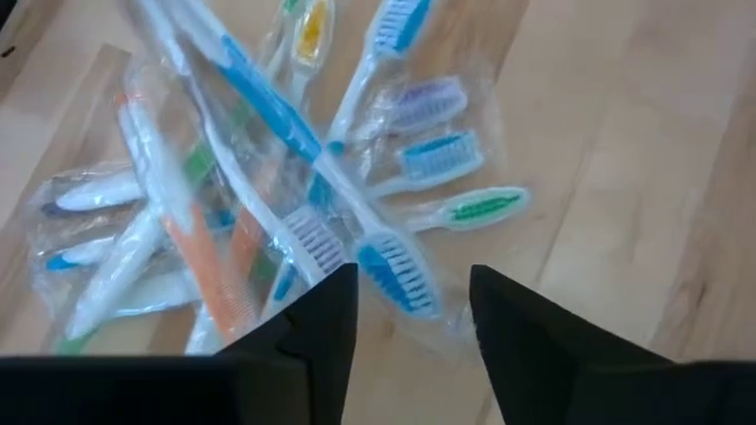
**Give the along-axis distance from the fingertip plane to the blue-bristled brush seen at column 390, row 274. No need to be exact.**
About 2 cm along the axis.

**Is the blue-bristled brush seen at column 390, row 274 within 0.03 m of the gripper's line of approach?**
yes

